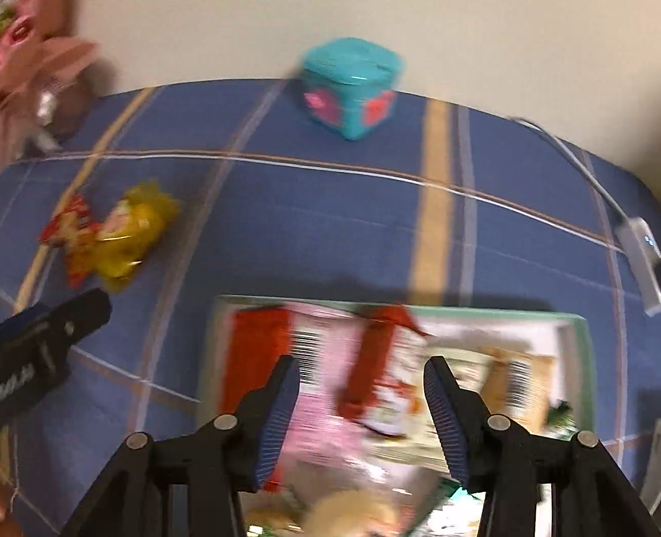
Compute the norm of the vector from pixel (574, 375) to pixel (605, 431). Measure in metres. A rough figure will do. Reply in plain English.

Measured in 3D, the distance from pixel (574, 375) to pixel (605, 431) is 0.08 m.

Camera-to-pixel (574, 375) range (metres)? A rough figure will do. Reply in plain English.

Relative to the camera, pixel (574, 375) sits at a depth of 0.19 m.

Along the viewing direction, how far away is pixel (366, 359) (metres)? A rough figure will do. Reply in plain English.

The camera sees pixel (366, 359) at a depth of 0.17 m.

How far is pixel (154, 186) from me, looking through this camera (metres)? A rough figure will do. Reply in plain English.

The estimated depth of pixel (154, 186) from the camera is 0.26 m.

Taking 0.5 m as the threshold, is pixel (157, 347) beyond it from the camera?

no

